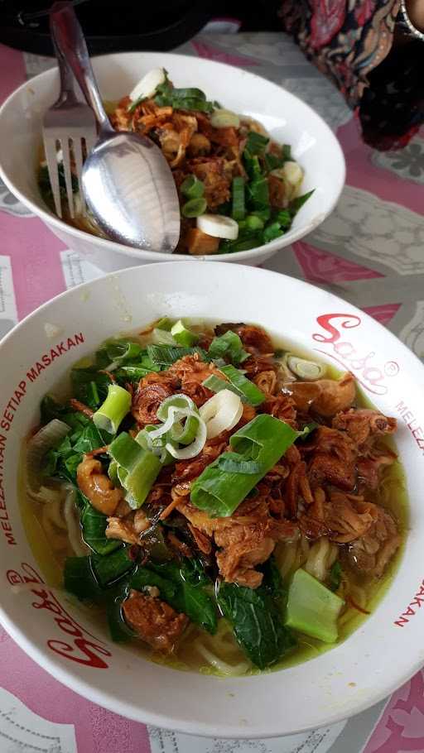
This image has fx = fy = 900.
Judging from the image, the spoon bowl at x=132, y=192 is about 0.064m long.
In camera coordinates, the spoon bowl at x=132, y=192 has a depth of 0.443m.
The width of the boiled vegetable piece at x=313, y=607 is 0.022m.
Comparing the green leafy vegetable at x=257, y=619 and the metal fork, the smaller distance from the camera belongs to the green leafy vegetable.
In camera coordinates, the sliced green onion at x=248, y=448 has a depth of 0.334m.
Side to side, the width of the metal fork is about 0.028m.
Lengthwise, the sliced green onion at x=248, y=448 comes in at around 0.043m.
